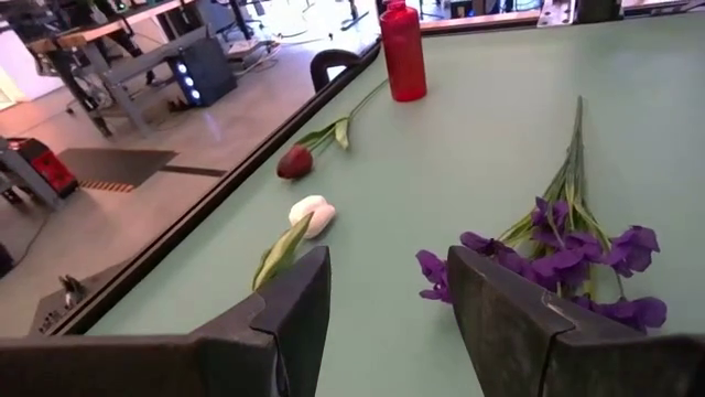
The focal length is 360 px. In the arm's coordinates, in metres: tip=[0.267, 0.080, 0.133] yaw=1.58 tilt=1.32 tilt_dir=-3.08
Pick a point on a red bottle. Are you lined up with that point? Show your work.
Red bottle: pixel (402, 52)
Where the gripper would land, going straight down: below the picture
Gap right in the picture ≈ 0.044 m
Gap up in the picture ≈ 0.421 m
Picture right, in the arm's axes = (cos(yaw), sin(yaw)) = (cos(1.58), sin(1.58)) = (-0.009, 1.000)
Picture up, in the arm's axes = (-sin(yaw), cos(yaw)) = (-1.000, -0.009)
Move = gap right * picture right + gap up * picture up = 0.044 * (-0.009, 1.000) + 0.421 * (-1.000, -0.009) = (-0.421, 0.040) m
Target = tip + move = (0.267, 0.080) + (-0.421, 0.040) = (-0.154, 0.120) m
Distance to move = sqrt((-0.421)^2 + 0.040^2) = 0.423 m
Lined up (within 0.02 m)? 0.423 >= 0.02, so no
